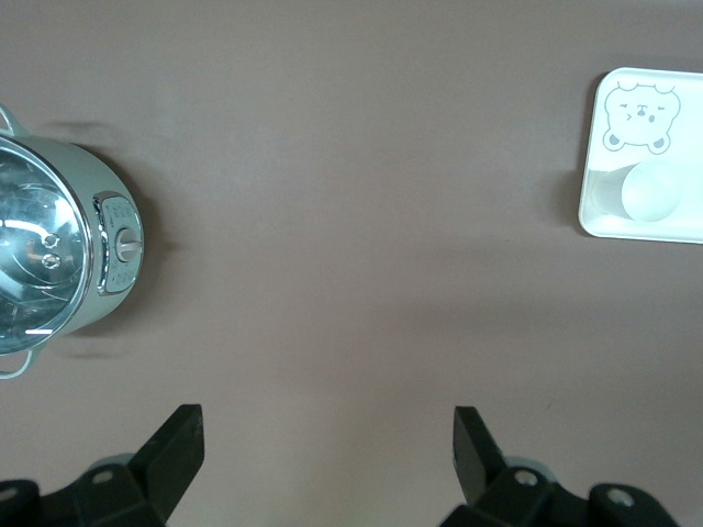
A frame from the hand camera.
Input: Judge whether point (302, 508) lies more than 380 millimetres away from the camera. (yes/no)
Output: yes
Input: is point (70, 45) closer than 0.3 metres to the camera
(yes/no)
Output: no
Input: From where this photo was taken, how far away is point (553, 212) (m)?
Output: That's 0.588 metres.
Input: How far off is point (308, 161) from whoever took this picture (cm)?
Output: It's roughly 57.0 centimetres from the lens.
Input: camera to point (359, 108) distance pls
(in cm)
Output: 56.1 centimetres or so.
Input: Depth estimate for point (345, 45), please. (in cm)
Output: Close to 54.9 centimetres.
